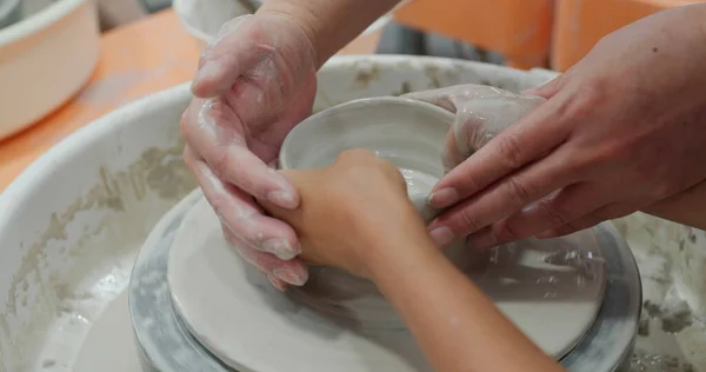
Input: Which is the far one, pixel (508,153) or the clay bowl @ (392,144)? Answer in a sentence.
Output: Of pixel (508,153) and the clay bowl @ (392,144), the one sitting further away is the clay bowl @ (392,144).
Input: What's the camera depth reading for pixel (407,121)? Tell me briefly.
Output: Pixel (407,121) has a depth from the camera of 24.6 inches.
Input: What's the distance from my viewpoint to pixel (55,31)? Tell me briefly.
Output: Pixel (55,31) sits 30.5 inches from the camera.
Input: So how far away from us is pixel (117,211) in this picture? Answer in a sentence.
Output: From the look of it, pixel (117,211) is 29.5 inches from the camera.
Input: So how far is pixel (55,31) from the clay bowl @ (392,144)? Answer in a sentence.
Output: The Euclidean distance from pixel (55,31) to the clay bowl @ (392,144) measures 11.7 inches.
